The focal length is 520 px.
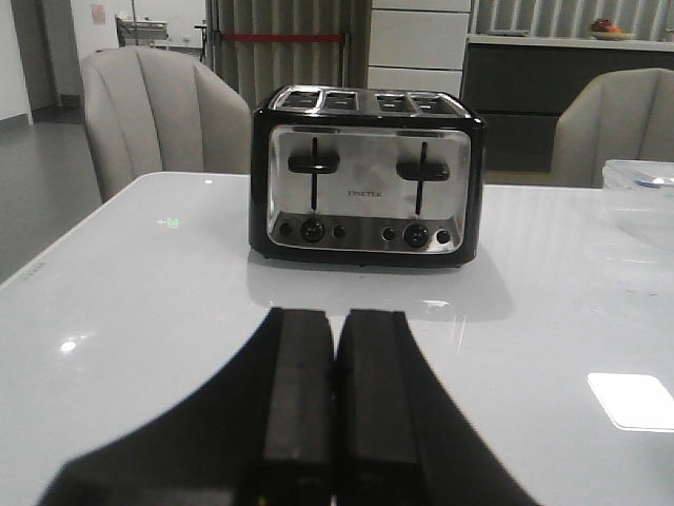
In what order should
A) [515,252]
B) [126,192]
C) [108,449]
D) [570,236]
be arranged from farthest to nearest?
[126,192] → [570,236] → [515,252] → [108,449]

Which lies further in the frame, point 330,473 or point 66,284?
point 66,284

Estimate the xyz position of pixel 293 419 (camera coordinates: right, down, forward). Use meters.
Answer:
(-0.007, 0.029, 0.079)

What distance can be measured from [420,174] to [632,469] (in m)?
0.314

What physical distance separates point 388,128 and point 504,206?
1.212 feet

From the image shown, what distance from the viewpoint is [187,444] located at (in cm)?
6.8

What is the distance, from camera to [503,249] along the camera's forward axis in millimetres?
668

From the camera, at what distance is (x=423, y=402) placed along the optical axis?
8.4 centimetres

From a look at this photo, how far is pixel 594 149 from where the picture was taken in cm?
161.2

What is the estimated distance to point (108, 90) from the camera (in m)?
1.428

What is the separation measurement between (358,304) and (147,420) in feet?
0.753

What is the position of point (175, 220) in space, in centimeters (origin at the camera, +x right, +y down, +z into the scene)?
(-22.6, -1.2, 72.0)

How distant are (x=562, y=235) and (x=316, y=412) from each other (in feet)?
2.347

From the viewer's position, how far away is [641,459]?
0.348 meters

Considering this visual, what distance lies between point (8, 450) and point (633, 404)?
17.49 inches

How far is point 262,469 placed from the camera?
0.226 ft

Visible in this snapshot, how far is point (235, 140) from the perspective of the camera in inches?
65.14

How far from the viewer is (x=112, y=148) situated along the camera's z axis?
1.421 metres

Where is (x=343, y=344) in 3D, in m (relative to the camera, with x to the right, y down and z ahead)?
(0.001, 0.023, 0.103)

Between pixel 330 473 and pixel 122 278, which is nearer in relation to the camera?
pixel 330 473

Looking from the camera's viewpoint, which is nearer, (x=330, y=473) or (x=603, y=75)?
(x=330, y=473)

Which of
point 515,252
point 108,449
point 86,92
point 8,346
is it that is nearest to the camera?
point 108,449
